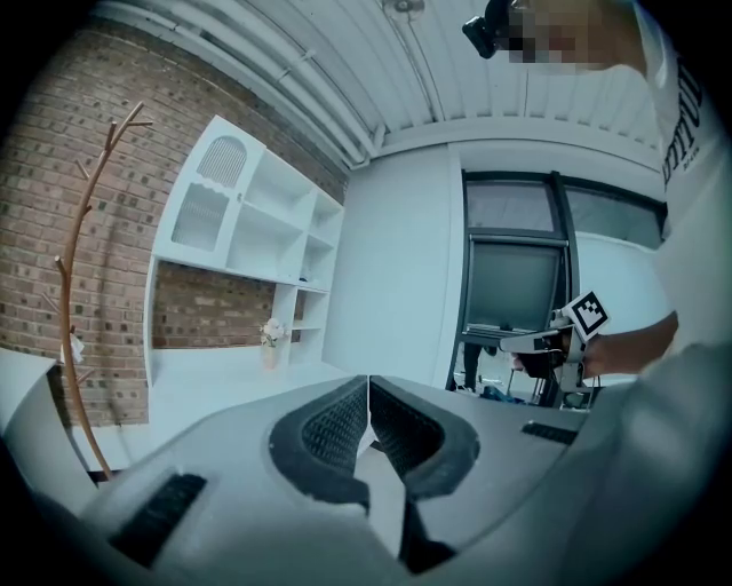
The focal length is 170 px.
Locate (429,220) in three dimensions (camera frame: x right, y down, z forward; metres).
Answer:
(0.488, -0.566, 1.233)

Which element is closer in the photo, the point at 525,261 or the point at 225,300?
the point at 225,300

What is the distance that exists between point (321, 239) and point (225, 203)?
60.2cm

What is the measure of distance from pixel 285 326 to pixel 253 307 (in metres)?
0.311

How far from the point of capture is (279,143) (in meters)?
0.968

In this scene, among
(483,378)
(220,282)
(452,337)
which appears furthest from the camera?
(483,378)

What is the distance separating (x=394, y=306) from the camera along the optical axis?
4.244 ft

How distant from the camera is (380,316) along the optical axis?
52.69 inches

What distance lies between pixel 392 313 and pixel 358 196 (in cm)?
120.5

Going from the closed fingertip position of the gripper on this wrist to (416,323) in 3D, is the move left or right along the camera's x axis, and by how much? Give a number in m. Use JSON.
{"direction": "right", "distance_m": 0.352}

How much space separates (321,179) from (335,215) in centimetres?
50.8

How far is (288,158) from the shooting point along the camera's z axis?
1.067 m

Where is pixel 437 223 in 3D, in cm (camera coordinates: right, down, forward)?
(53.8, -52.8, 120.0)

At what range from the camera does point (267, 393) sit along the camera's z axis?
0.645m

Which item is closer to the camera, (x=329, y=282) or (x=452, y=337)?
(x=452, y=337)

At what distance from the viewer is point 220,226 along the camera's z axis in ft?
1.866

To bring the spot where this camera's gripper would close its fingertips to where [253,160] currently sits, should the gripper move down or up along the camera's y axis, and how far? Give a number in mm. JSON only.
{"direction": "up", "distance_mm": 676}

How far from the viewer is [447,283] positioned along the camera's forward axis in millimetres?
1106

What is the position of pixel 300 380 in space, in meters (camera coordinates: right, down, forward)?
(-0.348, 0.461, 0.836)

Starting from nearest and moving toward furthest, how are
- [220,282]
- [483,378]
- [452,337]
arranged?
[220,282], [452,337], [483,378]

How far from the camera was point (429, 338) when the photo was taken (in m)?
1.135

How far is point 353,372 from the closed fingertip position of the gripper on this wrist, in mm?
1416

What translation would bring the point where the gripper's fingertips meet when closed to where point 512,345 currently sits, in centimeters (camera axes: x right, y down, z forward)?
(24.6, 3.5, 13.1)

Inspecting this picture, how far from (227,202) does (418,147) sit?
1635mm

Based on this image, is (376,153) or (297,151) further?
(376,153)

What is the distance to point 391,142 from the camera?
135.7 centimetres

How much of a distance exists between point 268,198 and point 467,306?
63.61 inches
